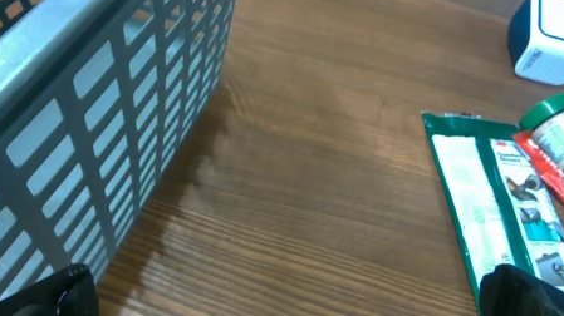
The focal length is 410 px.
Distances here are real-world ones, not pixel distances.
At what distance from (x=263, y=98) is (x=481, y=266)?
0.974 feet

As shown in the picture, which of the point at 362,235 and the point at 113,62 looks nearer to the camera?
the point at 113,62

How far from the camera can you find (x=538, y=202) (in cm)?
44.7

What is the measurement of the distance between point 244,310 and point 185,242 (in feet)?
0.265

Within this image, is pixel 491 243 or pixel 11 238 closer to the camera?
pixel 11 238

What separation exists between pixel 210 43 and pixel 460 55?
1.395ft

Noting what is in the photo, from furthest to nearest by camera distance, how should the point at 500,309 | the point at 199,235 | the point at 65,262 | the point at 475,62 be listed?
the point at 475,62, the point at 199,235, the point at 65,262, the point at 500,309

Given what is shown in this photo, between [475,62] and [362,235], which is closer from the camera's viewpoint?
[362,235]

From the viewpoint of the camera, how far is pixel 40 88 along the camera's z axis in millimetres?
145

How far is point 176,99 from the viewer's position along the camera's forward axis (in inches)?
12.30

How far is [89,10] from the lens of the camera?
141 mm

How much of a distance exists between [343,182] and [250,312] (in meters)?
0.165

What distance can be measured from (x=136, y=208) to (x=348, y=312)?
0.207m

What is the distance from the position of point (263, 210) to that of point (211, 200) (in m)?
0.051

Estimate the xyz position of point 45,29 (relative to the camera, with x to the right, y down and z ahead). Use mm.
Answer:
(-76, -42, 132)

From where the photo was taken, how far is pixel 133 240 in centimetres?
37.2

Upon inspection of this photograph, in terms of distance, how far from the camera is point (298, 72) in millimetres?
523

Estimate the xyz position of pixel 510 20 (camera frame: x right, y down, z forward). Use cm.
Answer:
(39.0, -23.5, 66.9)

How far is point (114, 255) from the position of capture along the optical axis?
1.186 ft

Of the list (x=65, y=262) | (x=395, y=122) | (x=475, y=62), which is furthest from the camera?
(x=475, y=62)

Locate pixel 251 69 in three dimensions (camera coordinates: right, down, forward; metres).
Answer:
(-0.038, -0.112, 0.513)

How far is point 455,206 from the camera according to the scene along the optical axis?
43.4 centimetres

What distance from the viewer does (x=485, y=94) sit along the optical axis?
556 millimetres
